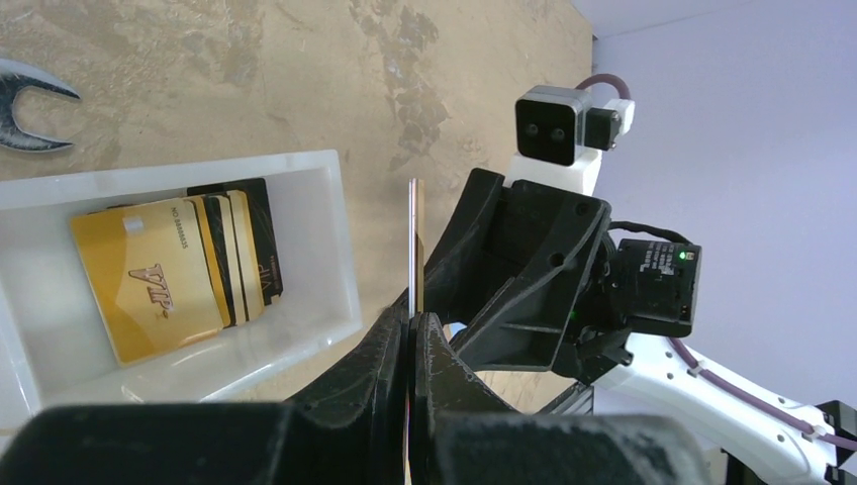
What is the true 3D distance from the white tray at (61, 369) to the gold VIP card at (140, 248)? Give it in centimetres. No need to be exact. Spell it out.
seven centimetres
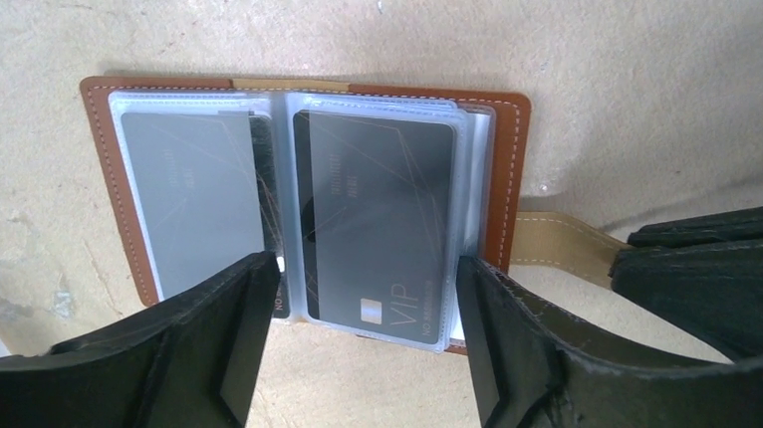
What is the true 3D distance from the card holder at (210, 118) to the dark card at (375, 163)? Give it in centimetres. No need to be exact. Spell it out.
six centimetres
